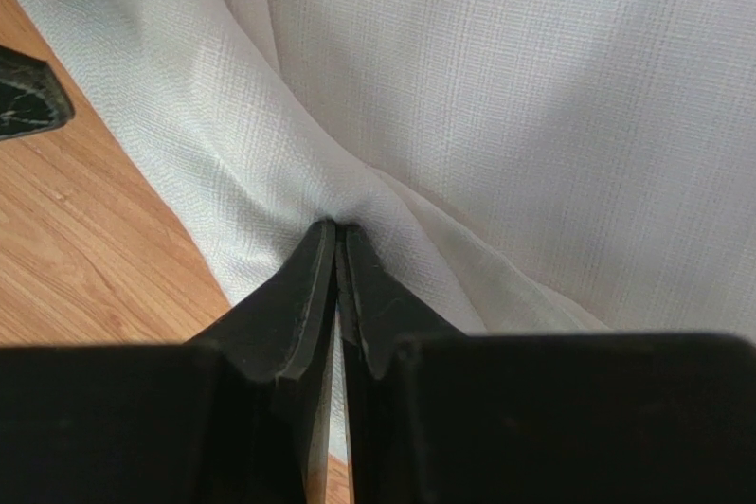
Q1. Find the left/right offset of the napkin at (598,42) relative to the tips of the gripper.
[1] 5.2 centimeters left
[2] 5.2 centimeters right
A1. [2]

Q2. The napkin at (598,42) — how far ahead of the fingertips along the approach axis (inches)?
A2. 0.6 inches

